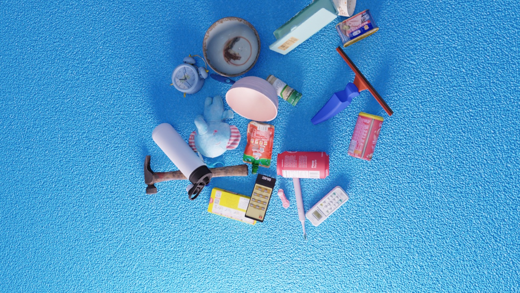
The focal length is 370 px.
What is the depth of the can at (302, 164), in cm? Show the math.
Edges: (276, 165), (329, 166)
Real size ≈ 14.8 cm
Size in pixels = √((329 - 276)² + (166 - 165)²) = 53 px
Distance from the camera = focal length · real size / size in pixels = 370 · 14.8 / 53 = 103.3 cm
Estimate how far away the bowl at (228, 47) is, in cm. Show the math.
Edges: (230, 16), (230, 77)
Real size ≈ 16.8 cm
Size in pixels = 77 - 16 = 61 px
Distance from the camera = focal length · real size / size in pixels = 370 · 16.8 / 61 = 101.9 cm
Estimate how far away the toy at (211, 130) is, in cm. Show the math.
Edges: (215, 96), (214, 157)
Real size ≈ 17.6 cm
Size in pixels = √((215 - 214)² + (157 - 96)²) = 61 px
Distance from the camera = focal length · real size / size in pixels = 370 · 17.6 / 61 = 106.8 cm
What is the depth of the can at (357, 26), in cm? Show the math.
Edges: (339, 36), (373, 19)
Real size ≈ 10.2 cm
Size in pixels = √((373 - 339)² + (36 - 19)²) = 38 px
Distance from the camera = focal length · real size / size in pixels = 370 · 10.2 / 38 = 99.3 cm
